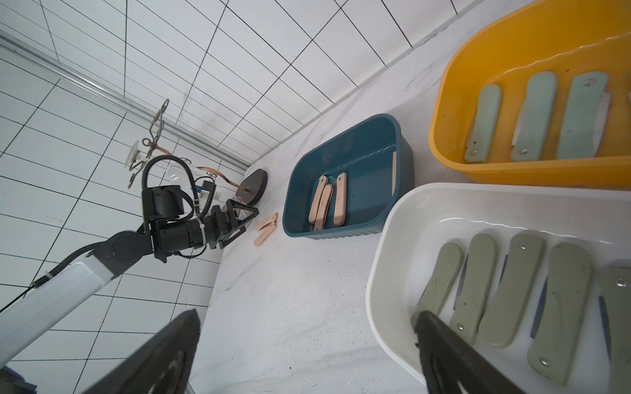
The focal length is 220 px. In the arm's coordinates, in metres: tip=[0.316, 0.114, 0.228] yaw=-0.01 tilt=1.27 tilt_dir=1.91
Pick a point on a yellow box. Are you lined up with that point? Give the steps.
Yellow box: pixel (566, 37)
Spot straight below the gripper: (473, 352)
Offset right in the picture ~ 0.187 m
Offset up in the picture ~ 0.235 m
Picture right, in the arm's axes = (cos(yaw), sin(yaw)) = (cos(-0.01), sin(-0.01)) = (1.000, -0.010)
Picture up, in the arm's axes = (-sin(yaw), cos(yaw)) = (0.010, 1.000)
Move = offset right * picture right + offset up * picture up = 0.187 * (1.000, -0.010) + 0.235 * (0.010, 1.000) = (0.189, 0.233) m
Target = tip + move = (0.316, 0.114) + (0.189, 0.233) = (0.505, 0.347) m
Distance to move = sqrt(0.189**2 + 0.233**2) = 0.300 m
Lined up (within 0.02 m)? 0.300 >= 0.02, so no
